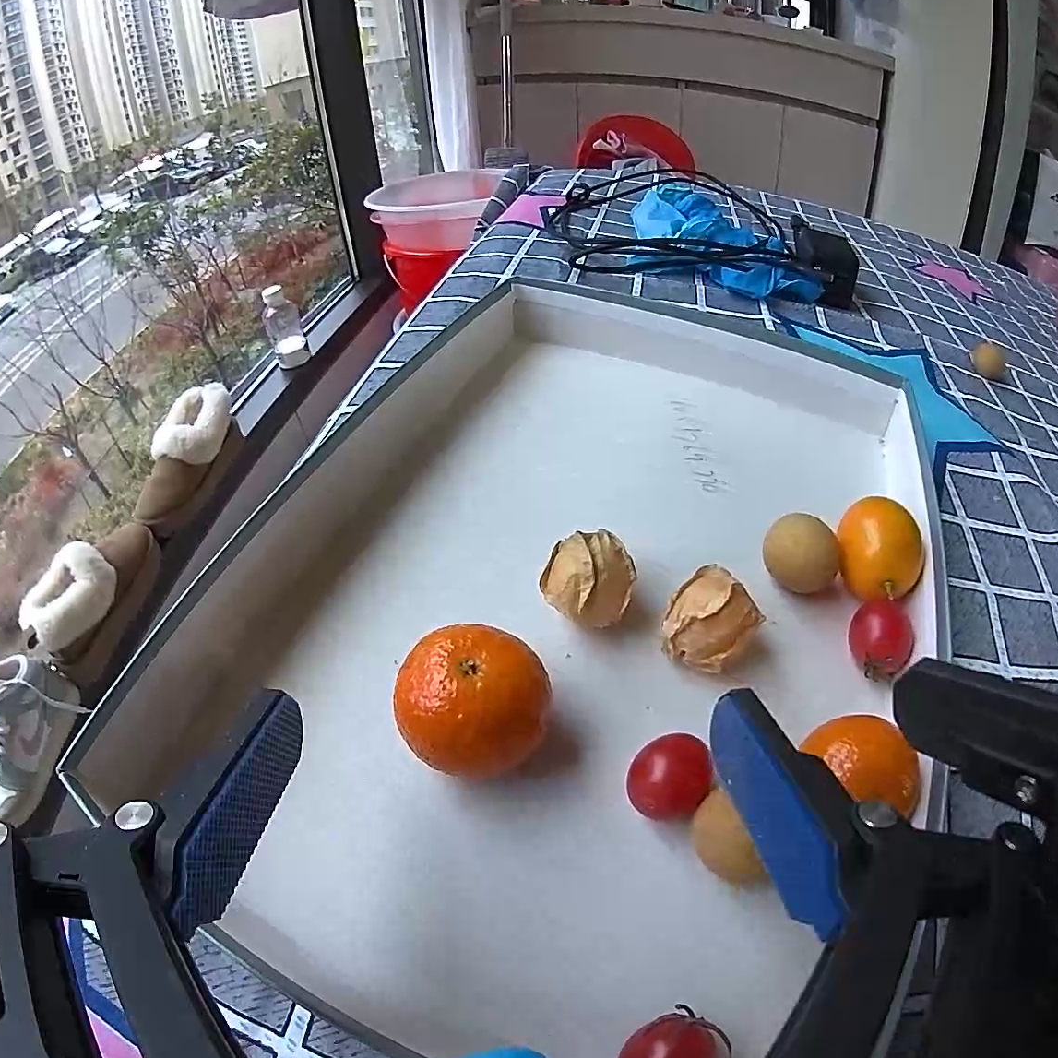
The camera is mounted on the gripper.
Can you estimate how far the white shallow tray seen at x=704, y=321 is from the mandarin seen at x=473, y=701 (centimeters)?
About 21.1 cm, straight-line.
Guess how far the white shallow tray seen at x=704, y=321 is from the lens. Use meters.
Somewhere near 0.243 m.
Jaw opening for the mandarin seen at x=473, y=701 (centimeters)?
3.7 cm
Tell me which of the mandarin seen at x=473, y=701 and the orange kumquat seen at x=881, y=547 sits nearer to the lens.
The mandarin sits closer.
